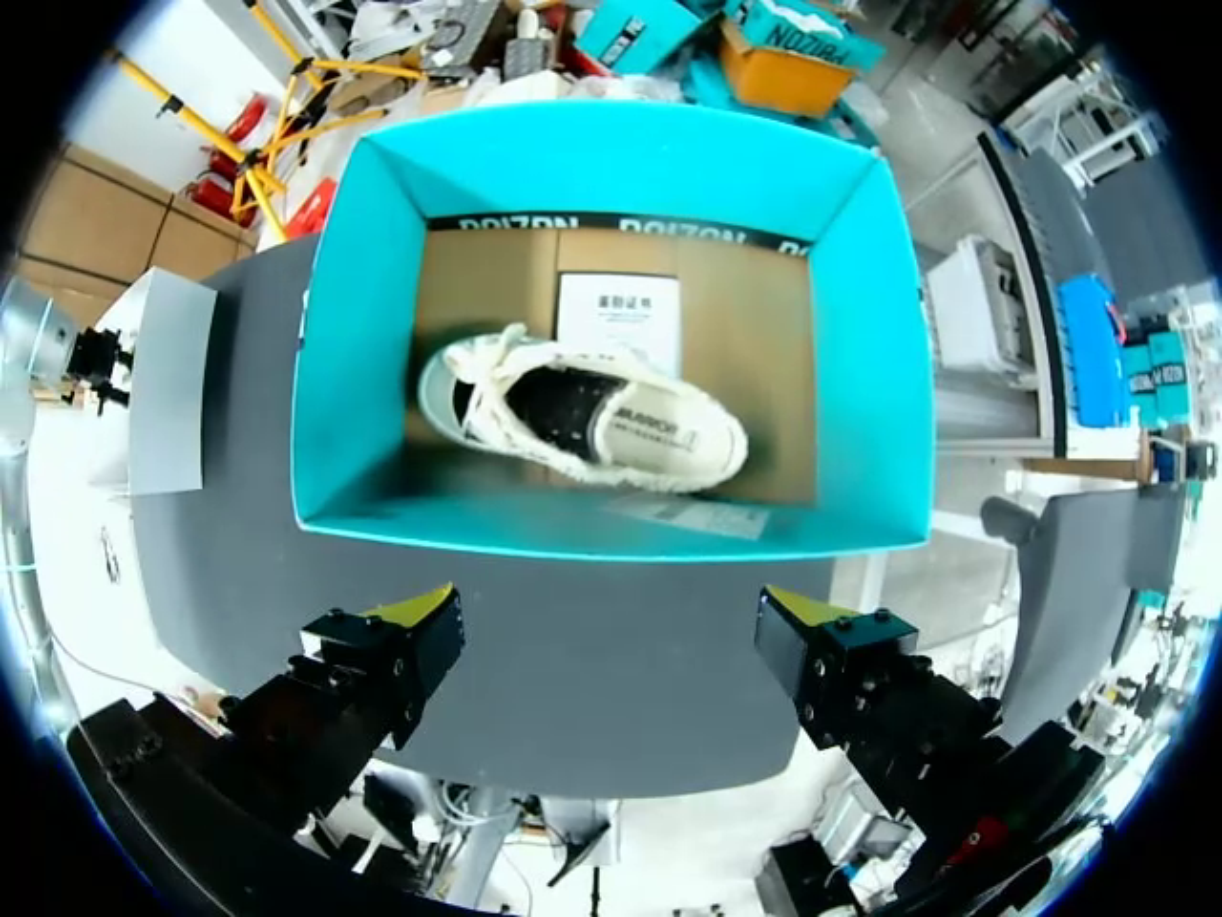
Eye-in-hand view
[request] Measuring distance in pixels from the image's bottom edge, which of the white paper slip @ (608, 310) or the teal shoebox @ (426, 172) is closer?
[reply] the white paper slip
[request] Pushing the teal shoebox rightward: does that bring it nearer the image centre?
[reply] yes
